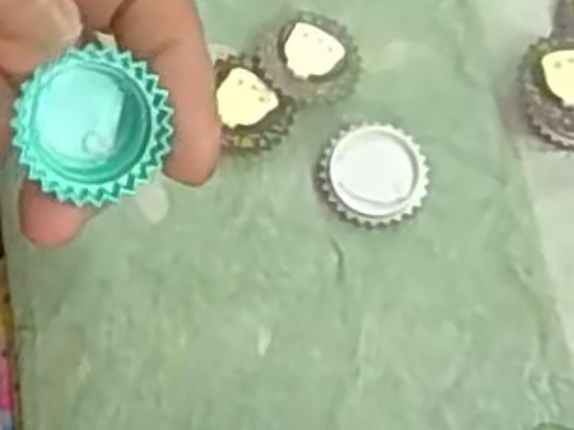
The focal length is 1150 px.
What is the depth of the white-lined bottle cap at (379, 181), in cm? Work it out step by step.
Endpoints: (315, 175), (428, 174)
Real size ≈ 3.0 cm
Apparent size = √((428 − 315)² + (175 − 174)²) = 113 px
Depth = focal length × real size ÷ apparent size = 1150 × 3.0 ÷ 113 = 30.5 cm
